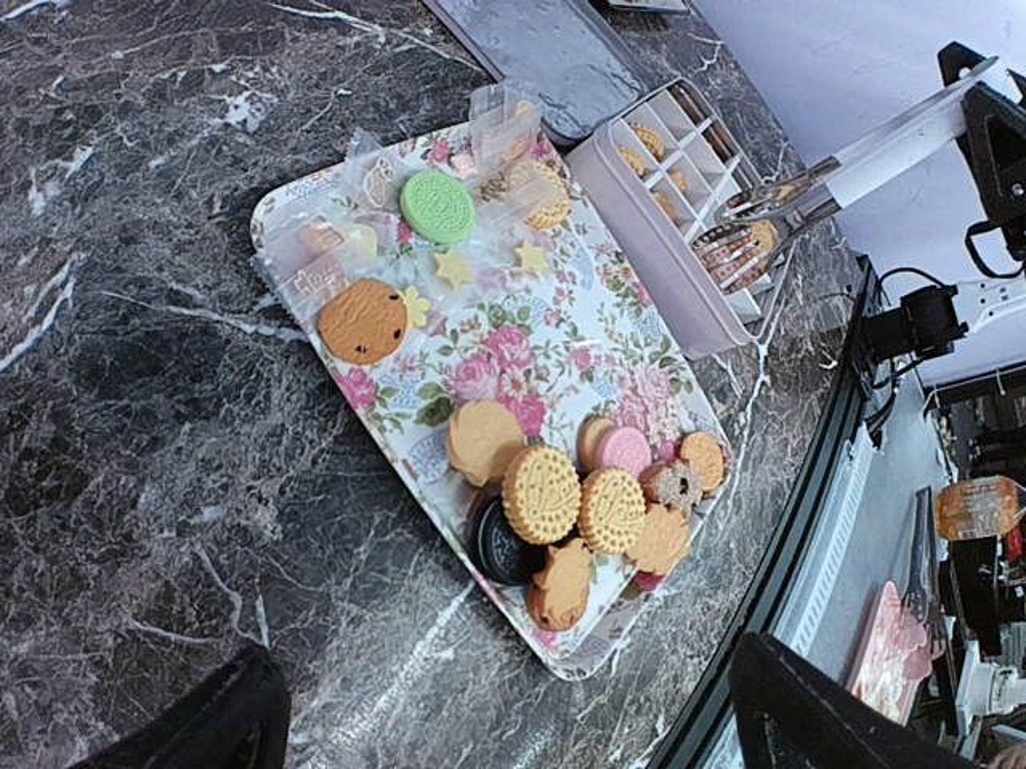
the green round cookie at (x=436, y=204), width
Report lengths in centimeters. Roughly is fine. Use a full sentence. The breadth of the green round cookie at (x=436, y=204) is about 4 centimeters.
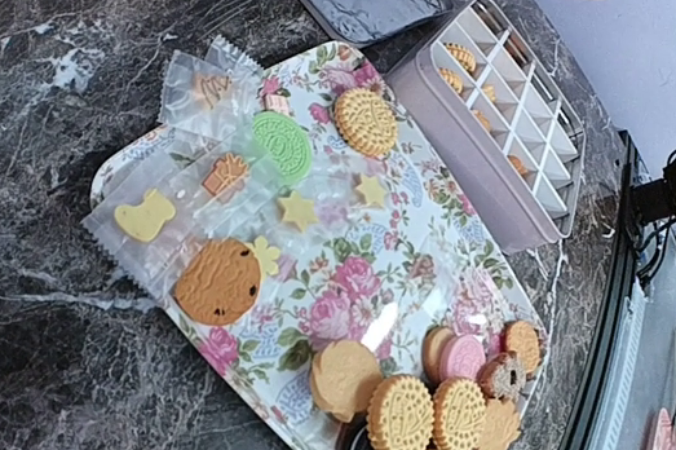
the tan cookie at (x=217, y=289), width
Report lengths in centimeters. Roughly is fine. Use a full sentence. The breadth of the tan cookie at (x=217, y=289) is about 4 centimeters.
